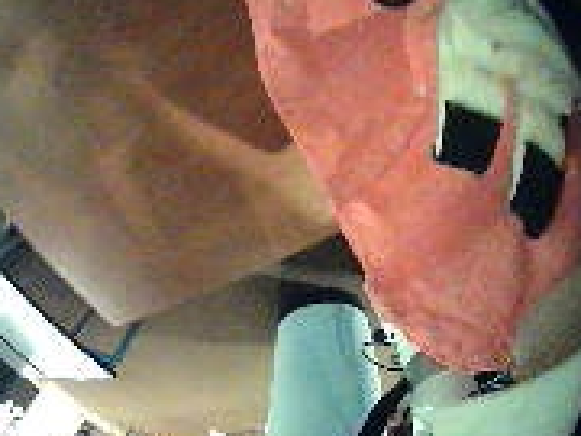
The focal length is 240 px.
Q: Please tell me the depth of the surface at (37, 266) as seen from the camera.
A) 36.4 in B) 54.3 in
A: B)
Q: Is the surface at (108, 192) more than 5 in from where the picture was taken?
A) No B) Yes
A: B)
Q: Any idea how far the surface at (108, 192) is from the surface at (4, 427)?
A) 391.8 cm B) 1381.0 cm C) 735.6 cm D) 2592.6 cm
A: C)
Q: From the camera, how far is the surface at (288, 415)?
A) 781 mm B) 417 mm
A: A)
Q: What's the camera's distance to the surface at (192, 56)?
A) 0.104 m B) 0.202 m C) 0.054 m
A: B)
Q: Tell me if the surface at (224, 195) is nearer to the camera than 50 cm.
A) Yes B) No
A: A)
